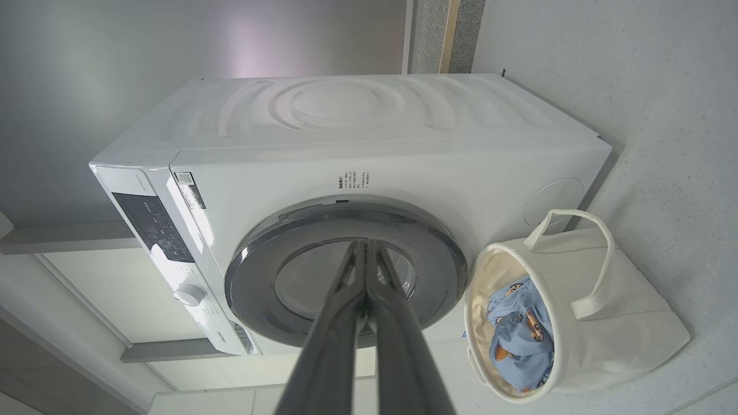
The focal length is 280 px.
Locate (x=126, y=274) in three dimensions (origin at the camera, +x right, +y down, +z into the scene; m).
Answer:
(-1.201, 0.342, 1.392)

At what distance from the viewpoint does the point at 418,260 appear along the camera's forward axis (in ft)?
1.816

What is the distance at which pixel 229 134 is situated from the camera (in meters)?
0.477

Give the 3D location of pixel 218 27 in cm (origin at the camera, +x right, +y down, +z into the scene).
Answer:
(-55.7, -67.4, 105.0)

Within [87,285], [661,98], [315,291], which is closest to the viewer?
[661,98]

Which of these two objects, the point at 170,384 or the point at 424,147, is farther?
the point at 170,384

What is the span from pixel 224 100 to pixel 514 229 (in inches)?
25.72

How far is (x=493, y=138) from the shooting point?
470 mm

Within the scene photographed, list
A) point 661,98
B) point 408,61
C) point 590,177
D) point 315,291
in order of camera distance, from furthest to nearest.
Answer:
1. point 408,61
2. point 315,291
3. point 590,177
4. point 661,98

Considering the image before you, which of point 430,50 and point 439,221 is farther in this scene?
point 430,50

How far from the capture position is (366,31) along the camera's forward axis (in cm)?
112.7

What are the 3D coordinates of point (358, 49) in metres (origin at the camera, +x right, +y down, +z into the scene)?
(-0.031, -0.647, 1.161)

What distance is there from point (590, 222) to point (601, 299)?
9.60 inches

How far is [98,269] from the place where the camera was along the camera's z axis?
53.42 inches

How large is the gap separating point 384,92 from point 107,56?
45.17 inches

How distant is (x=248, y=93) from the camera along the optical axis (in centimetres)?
62.7

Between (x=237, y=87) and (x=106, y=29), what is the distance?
0.820m

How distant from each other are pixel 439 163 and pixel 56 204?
186.4cm

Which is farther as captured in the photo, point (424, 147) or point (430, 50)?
point (430, 50)

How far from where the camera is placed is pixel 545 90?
0.639 m

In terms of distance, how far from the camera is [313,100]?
0.596 metres

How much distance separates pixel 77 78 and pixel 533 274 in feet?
5.370

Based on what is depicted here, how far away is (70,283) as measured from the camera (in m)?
1.388
